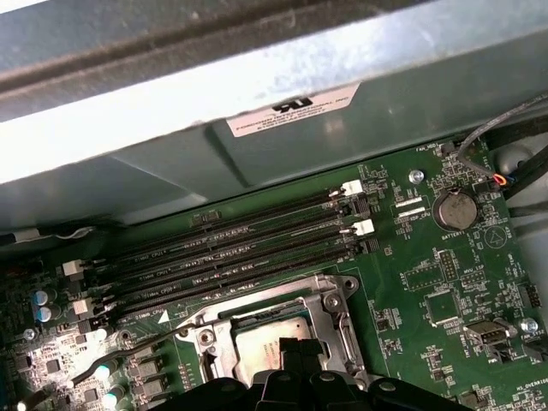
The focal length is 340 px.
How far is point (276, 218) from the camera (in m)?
0.185
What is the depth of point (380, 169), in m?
0.188
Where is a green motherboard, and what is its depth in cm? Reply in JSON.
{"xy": [400, 237], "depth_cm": 18.6}
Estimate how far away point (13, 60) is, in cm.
3.8
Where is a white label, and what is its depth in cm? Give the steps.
Pixel: (305, 107)
Opposite edges: (231, 128), (354, 93)
Apparent span = √((354 - 231)² + (128 - 93)²) = 128 px
Real span ≈ 3.0 cm
Distance = focal length · real span / apparent span = 340 · 3.0 / 128 = 8.0 cm
